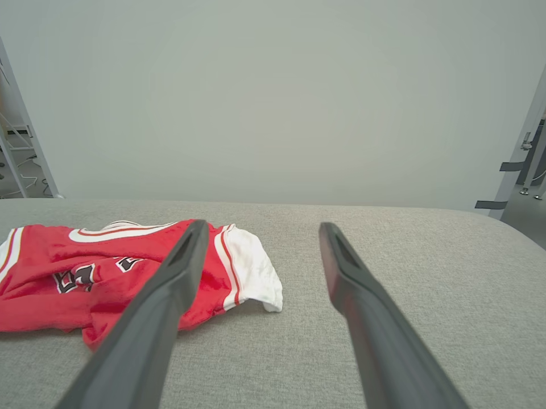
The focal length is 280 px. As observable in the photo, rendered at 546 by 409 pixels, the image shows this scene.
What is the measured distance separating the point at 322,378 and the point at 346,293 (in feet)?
0.570

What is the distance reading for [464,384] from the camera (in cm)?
21.3

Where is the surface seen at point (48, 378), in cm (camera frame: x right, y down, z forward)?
(-18.2, 14.1, 20.7)

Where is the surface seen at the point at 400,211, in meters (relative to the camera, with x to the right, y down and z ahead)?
(0.211, 0.011, 0.481)

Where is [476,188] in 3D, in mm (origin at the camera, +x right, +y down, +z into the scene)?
(451, -35, 643)

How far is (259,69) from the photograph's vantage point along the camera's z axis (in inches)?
22.57

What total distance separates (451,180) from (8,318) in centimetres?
77.0

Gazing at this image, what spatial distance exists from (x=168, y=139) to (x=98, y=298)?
51.5 centimetres

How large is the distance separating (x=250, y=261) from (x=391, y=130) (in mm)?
472

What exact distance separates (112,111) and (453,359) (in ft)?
2.539

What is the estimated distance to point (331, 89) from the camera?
0.577 m

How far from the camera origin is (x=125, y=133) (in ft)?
2.233

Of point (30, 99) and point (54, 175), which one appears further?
point (54, 175)

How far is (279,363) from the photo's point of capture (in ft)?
0.737

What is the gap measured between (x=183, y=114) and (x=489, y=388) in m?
0.664

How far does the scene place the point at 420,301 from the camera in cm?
28.6

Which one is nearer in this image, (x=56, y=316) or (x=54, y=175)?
(x=56, y=316)

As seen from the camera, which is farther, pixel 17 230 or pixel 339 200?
pixel 339 200

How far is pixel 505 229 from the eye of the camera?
438mm

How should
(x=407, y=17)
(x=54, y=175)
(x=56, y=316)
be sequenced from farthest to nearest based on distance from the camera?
(x=54, y=175)
(x=407, y=17)
(x=56, y=316)

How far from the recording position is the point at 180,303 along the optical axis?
0.083 meters

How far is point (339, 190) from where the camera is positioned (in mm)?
682

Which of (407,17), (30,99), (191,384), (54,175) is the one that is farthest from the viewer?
(54,175)
